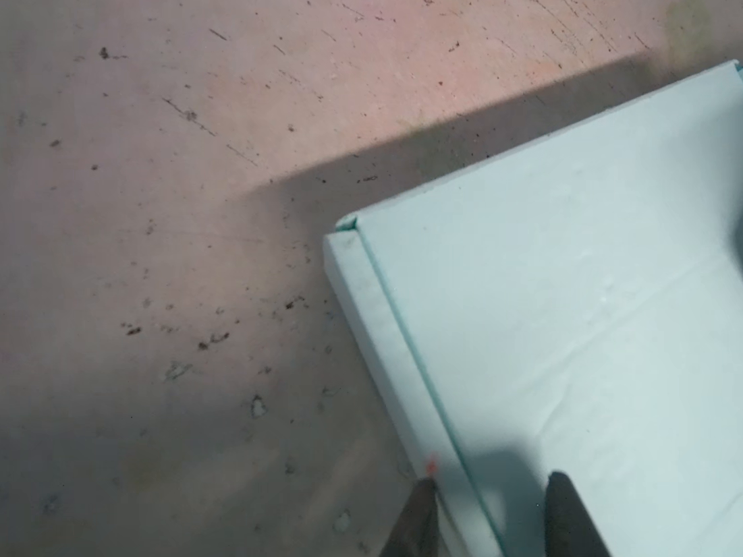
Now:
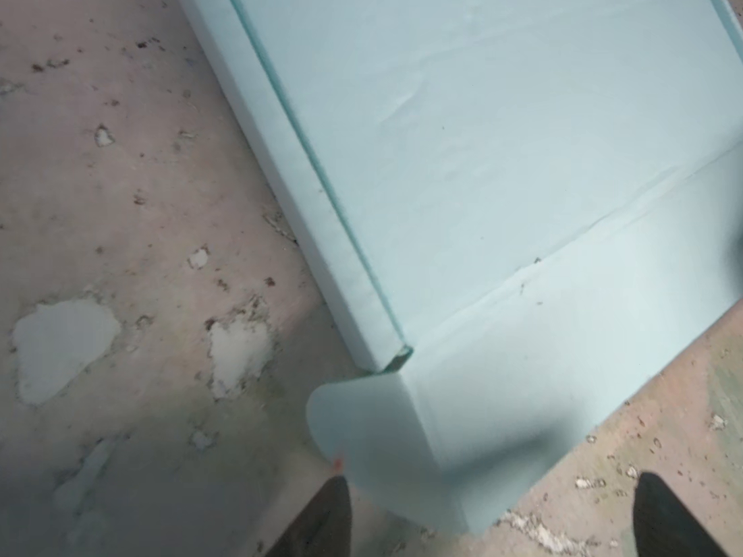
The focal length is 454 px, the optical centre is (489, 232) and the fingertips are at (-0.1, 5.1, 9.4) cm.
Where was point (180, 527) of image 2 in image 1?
out of view
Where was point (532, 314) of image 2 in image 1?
out of view
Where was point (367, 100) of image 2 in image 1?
[522, 411]
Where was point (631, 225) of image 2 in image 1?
out of view
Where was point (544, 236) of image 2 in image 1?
[686, 531]
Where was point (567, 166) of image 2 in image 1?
[701, 440]
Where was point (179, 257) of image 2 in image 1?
[325, 524]
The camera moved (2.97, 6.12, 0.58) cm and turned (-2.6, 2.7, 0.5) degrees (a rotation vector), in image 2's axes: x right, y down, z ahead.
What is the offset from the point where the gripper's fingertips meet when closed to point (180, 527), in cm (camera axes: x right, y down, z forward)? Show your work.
Match in image 1: out of view, so can't triangulate
Depth ~ 10.3 cm
Right of the camera ~ -7.0 cm
Down from the camera ~ 6.2 cm
Offset = (right, down, depth) - fingertips = (-7.0, 6.2, 10.3) - (-0.1, 5.1, 9.4) = (-6.9, 1.1, 0.9) cm
If I closed now, would that point be between the fingertips? no
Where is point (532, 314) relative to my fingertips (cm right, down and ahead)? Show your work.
Match in image 1: out of view, so can't triangulate
Depth ~ 10.5 cm
Right of the camera = (x - centre x) * depth / focal length = (532 - 489) * 10.5 / 454 = 1.0 cm
Down from the camera = (y - centre y) * depth / focal length = (314 - 232) * 10.5 / 454 = 1.9 cm
Offset = (right, down, depth) - fingertips = (1.0, 1.9, 10.5) - (-0.1, 5.1, 9.4) = (1.1, -3.2, 1.1) cm
If I closed now, would that point be between the fingertips? no
